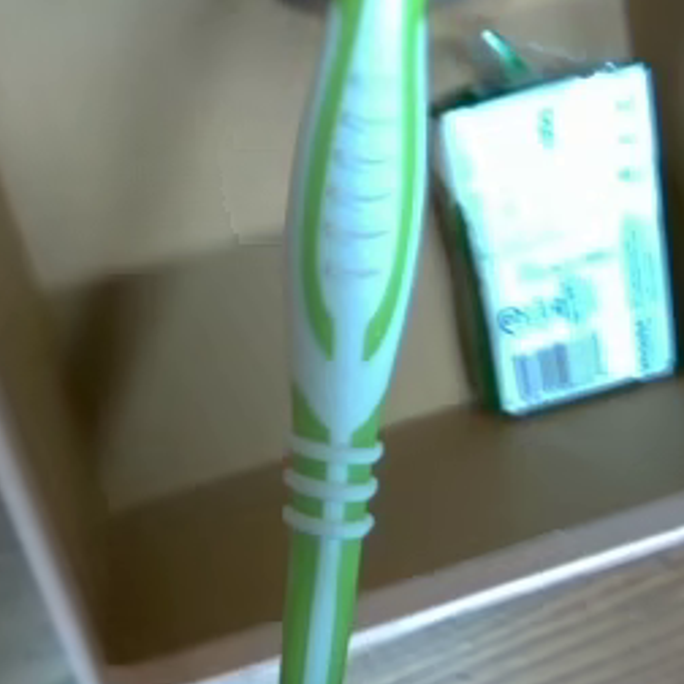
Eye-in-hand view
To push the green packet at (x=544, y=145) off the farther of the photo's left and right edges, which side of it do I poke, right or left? right
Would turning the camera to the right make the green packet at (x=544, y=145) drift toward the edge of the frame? no
